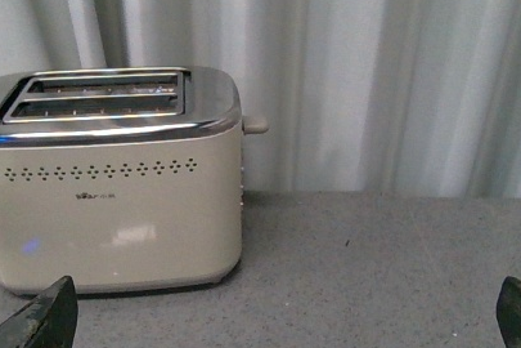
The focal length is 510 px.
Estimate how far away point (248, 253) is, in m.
0.56
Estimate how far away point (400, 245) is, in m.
0.57
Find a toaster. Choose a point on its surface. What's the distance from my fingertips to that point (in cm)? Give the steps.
Where the fingertips would meet: pixel (275, 290), depth ≈ 10.0 cm
Toaster: pixel (100, 175), depth ≈ 42.4 cm
Ahead = object depth − fingertip depth = 42.4 − 10.0 = 32.4 cm
Right of the fingertips ≈ -11.8 cm
Down from the fingertips ≈ -2.2 cm
Straight-line distance = √(ahead² + right² + down²) = √(32.4² + (-11.8)² + (-2.2)²) = 34.6 cm
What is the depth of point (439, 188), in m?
0.67
